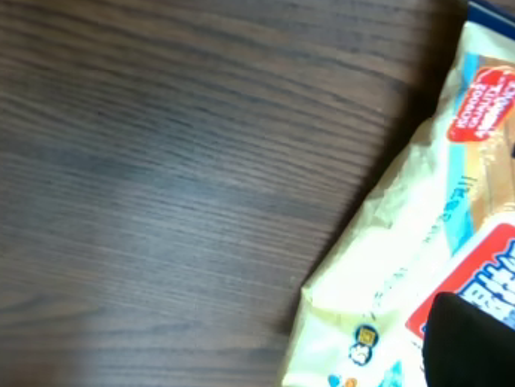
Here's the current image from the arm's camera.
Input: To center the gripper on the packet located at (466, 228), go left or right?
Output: Right.
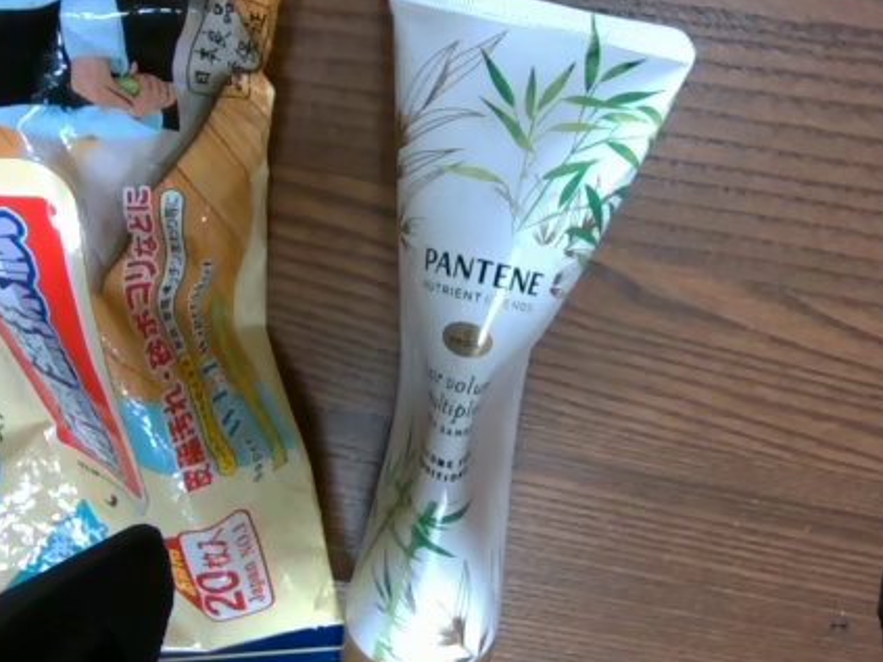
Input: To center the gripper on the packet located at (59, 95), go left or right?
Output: Left.
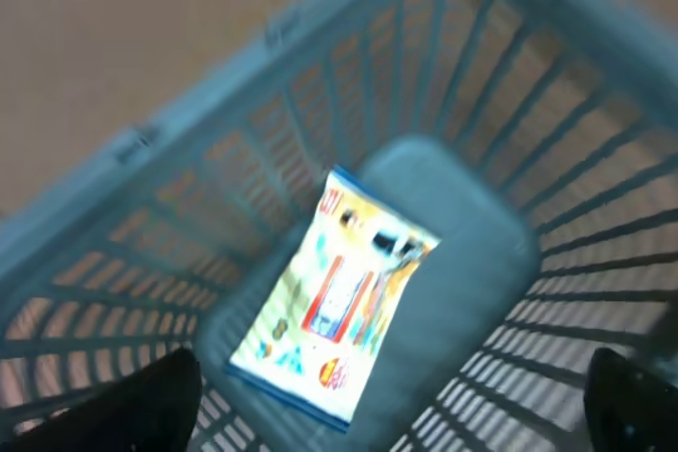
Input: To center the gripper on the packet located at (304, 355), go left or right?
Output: Left.
